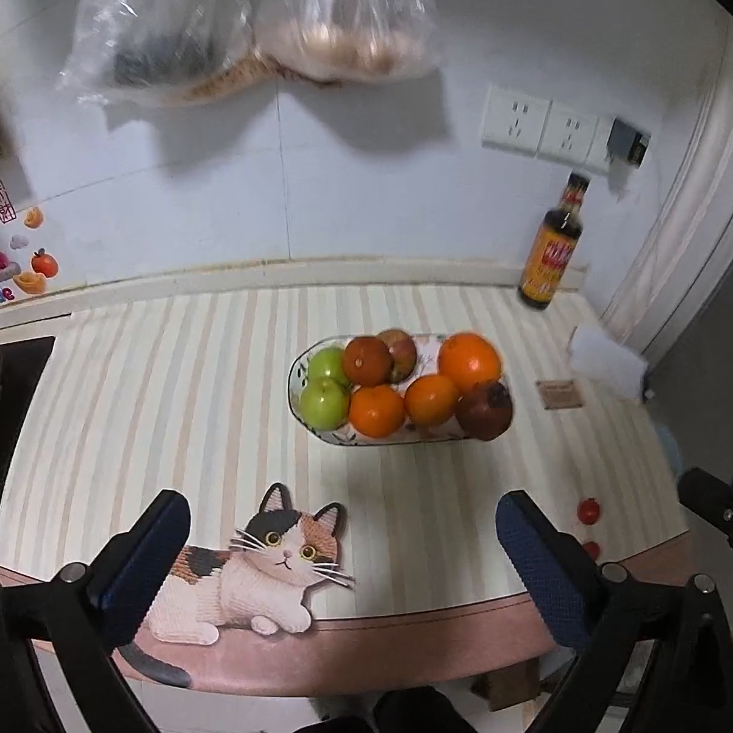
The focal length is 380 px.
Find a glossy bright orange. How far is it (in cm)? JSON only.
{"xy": [377, 413], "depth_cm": 39.4}
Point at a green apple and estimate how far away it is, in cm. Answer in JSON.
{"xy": [323, 402], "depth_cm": 38.3}
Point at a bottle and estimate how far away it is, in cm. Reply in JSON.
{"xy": [560, 232], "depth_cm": 45.3}
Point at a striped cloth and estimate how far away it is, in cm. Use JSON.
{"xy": [163, 394], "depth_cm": 46.5}
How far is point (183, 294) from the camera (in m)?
0.576
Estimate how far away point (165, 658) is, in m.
0.277
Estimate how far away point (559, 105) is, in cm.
33.5
